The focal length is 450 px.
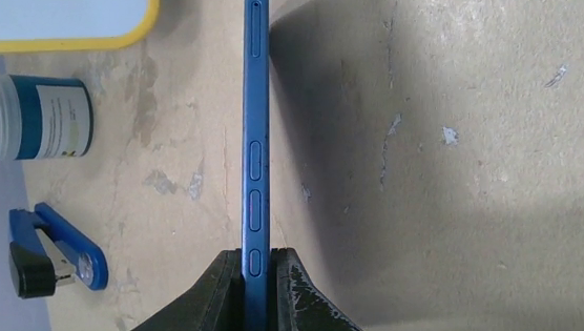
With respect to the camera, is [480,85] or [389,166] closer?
[480,85]

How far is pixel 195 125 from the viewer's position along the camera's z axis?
258mm

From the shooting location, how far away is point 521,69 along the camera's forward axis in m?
0.138

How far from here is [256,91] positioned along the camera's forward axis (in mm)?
133

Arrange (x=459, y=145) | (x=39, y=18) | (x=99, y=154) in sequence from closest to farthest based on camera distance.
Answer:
1. (x=459, y=145)
2. (x=39, y=18)
3. (x=99, y=154)

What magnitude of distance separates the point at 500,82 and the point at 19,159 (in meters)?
0.332

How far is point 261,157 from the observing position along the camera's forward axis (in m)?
0.128

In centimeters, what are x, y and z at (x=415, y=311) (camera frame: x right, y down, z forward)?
(4.6, 5.5, 16.9)

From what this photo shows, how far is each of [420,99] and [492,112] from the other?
26mm

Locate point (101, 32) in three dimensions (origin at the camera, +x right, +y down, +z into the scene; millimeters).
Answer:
(-98, -68, 232)

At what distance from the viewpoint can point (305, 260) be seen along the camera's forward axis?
0.206 metres

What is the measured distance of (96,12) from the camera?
23.1cm

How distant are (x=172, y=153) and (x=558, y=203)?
0.688 feet

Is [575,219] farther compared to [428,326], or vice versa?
[428,326]

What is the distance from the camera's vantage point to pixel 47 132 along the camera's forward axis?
330 millimetres

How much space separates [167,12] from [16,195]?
35.7cm

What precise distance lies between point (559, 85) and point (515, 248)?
0.167ft

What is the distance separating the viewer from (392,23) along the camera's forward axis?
0.549 ft

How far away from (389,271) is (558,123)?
0.262ft

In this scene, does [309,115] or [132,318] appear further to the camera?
[132,318]

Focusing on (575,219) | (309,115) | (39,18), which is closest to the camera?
(575,219)

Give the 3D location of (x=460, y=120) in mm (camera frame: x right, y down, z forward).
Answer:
(56, -15, 152)

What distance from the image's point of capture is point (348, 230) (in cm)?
18.8
